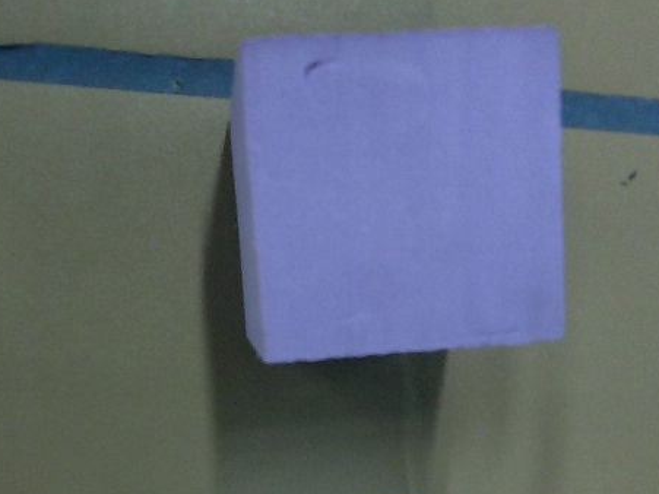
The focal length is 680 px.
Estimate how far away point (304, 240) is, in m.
0.125
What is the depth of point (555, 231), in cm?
12.9
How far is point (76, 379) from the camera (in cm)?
18.2
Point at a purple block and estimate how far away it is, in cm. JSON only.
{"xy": [398, 157], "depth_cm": 12.5}
